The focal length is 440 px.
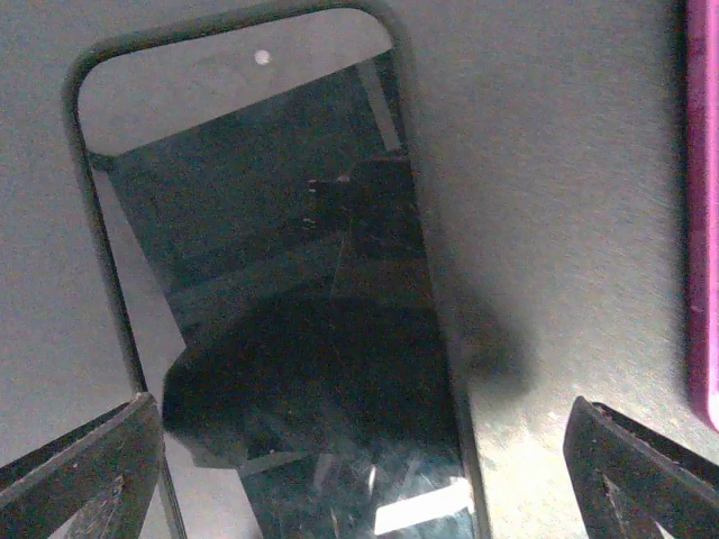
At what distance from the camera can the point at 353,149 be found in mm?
101

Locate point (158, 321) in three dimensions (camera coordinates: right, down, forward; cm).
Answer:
(-5.0, 1.2, 10.9)

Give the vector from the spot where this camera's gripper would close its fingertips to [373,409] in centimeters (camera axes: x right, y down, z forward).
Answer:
(0.3, 0.1, 1.3)

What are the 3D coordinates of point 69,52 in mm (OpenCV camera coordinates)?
(-67, -51, 101)

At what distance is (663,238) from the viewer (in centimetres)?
10.1

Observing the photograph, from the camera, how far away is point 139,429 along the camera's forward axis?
0.087m

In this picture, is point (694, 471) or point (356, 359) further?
point (356, 359)

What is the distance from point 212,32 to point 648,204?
0.107m

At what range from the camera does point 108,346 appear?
111 millimetres

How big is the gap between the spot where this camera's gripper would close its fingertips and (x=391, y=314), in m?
0.026

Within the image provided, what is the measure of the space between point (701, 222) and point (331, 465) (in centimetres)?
10.4

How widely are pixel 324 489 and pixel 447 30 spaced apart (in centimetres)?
11.4

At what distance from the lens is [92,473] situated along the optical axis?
7.3 cm

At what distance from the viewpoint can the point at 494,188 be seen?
0.101 meters

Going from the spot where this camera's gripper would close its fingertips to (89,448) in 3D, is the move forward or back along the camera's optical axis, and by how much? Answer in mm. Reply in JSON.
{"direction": "back", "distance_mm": 24}

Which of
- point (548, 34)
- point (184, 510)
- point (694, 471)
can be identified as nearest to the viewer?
point (694, 471)

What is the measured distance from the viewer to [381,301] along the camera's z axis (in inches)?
4.14

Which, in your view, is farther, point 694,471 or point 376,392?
point 376,392

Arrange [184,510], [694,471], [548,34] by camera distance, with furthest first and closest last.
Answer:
1. [184,510]
2. [548,34]
3. [694,471]

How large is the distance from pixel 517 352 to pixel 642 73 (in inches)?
2.69

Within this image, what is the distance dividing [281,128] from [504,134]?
51mm

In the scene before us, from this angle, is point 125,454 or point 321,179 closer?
point 125,454

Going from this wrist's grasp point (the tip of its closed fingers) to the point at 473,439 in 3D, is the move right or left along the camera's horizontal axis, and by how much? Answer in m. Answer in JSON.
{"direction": "right", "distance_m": 0.028}

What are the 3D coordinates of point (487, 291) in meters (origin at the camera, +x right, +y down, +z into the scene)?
(0.030, 0.004, 0.105)

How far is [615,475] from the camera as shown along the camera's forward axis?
77 mm

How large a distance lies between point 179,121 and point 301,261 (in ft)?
0.141

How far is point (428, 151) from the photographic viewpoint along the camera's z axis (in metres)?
0.101
